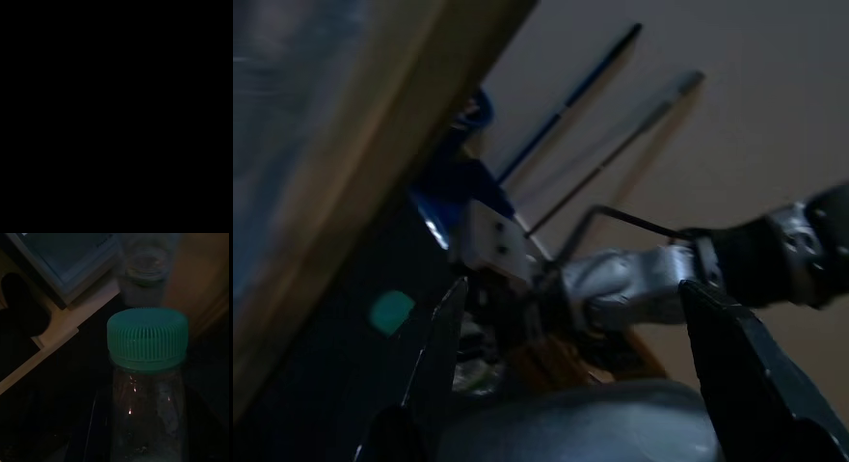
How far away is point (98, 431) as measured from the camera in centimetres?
7.5

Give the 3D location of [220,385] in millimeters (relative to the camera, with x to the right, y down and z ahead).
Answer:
(294, 105, 612)

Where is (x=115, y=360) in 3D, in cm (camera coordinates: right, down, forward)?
(0.1, 0.4, 7.5)

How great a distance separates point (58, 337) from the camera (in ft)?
2.211

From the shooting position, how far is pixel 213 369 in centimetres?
61.9

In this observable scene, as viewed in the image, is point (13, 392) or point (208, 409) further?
point (13, 392)

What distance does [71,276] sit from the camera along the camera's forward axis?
2.008 feet

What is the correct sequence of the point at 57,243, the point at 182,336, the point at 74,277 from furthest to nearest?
the point at 74,277 → the point at 57,243 → the point at 182,336

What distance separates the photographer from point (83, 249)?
571 mm

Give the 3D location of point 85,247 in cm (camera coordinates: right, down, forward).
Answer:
(-7.3, -25.3, 56.9)

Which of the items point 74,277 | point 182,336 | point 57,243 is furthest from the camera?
point 74,277

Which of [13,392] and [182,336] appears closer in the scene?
[182,336]

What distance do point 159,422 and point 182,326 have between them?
0.105 feet

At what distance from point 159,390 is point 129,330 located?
0.86 inches

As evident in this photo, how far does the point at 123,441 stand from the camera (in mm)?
78

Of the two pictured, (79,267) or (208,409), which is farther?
(79,267)

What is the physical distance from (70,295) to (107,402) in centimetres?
59.5

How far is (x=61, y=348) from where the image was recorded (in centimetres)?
66.8

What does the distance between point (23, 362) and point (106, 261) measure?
1.249ft

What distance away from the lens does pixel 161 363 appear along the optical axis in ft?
0.225

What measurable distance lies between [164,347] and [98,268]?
0.616m

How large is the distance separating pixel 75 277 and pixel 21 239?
8.80 inches

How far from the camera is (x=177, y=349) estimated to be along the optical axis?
7.0cm
